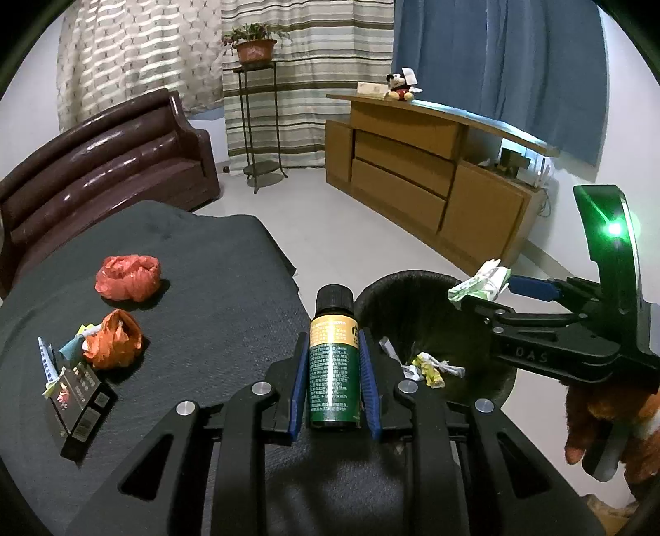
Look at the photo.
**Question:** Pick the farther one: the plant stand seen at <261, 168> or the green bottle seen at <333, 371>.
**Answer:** the plant stand

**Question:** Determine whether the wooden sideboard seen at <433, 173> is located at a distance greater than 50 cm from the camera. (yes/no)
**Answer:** yes

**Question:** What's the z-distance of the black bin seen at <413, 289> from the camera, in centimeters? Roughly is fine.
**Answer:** ~38 cm

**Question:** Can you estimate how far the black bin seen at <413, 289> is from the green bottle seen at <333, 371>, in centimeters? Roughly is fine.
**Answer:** ~31 cm

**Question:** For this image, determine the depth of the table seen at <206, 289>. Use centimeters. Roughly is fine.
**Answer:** ~21 cm

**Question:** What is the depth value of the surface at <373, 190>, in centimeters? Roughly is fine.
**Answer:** ~138 cm

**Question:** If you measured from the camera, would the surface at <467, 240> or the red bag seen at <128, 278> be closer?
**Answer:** the red bag seen at <128, 278>

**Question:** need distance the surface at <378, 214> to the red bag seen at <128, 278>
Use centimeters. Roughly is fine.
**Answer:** ~140 cm

